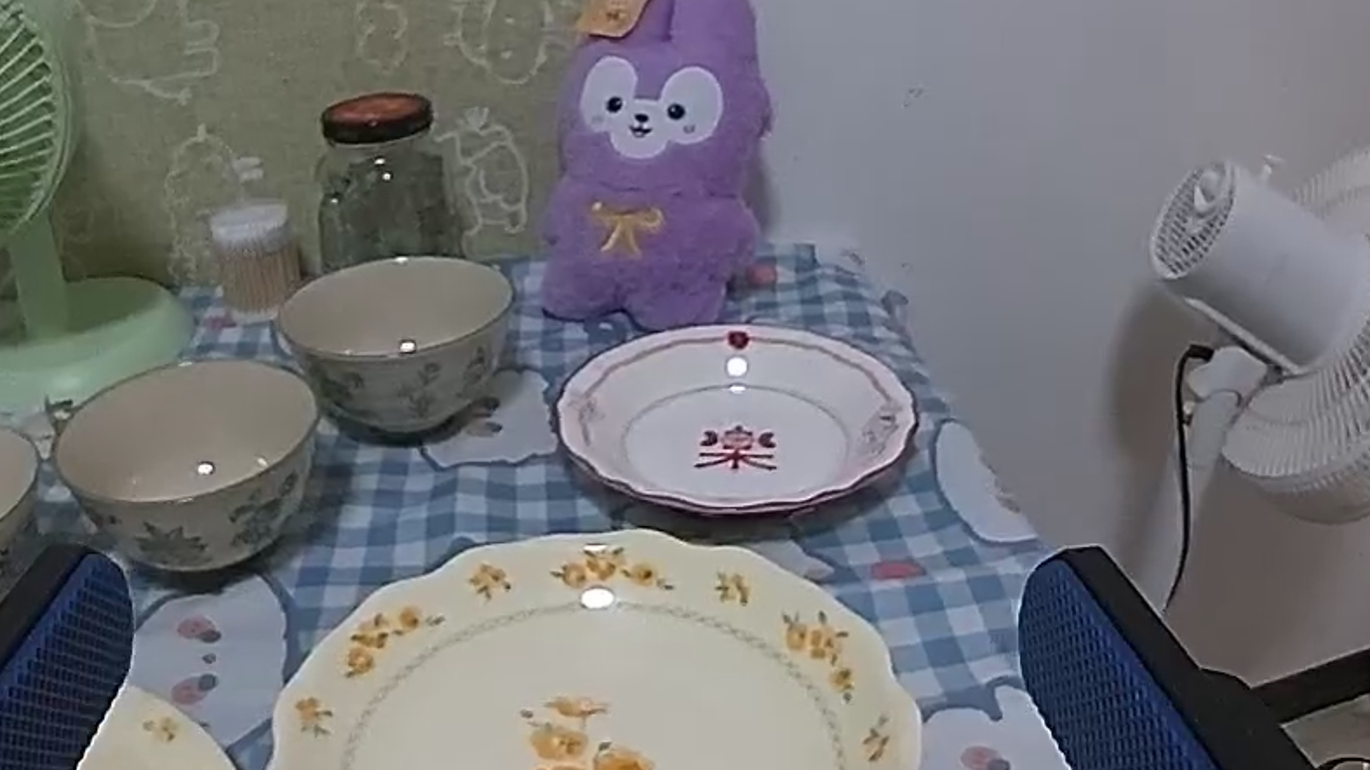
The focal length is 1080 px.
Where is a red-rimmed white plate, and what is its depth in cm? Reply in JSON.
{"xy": [691, 417], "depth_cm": 55.8}
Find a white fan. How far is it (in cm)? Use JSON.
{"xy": [1360, 298], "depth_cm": 58.9}
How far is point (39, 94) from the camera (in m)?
0.519
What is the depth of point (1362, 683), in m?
1.057
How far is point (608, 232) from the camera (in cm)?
65.4
